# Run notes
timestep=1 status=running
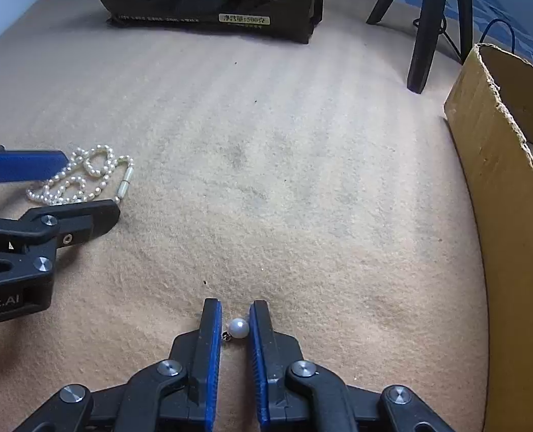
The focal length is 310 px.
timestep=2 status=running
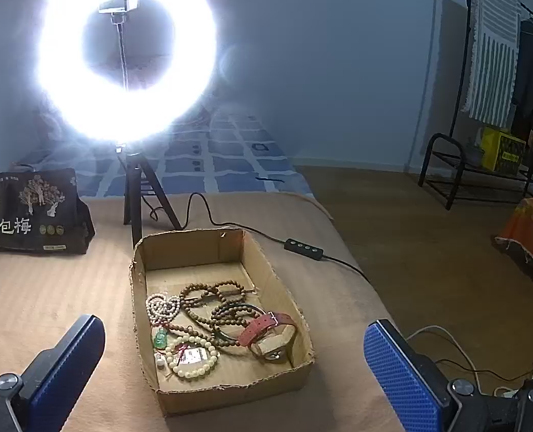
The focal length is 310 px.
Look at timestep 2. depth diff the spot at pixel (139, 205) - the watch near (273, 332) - 13.2 cm
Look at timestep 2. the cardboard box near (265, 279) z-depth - 42.7 cm
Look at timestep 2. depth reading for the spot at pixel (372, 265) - 113.2 cm
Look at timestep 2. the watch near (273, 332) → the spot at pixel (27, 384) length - 31.9 cm
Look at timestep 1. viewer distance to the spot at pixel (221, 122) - 18.3 cm
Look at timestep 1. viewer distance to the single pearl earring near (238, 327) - 11.7 cm
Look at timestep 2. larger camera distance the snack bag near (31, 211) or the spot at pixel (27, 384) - the snack bag near (31, 211)
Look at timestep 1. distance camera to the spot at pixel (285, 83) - 20.8 cm
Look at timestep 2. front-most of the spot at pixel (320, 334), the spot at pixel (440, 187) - the spot at pixel (320, 334)
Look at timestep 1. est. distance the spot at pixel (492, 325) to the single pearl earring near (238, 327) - 12.1 cm
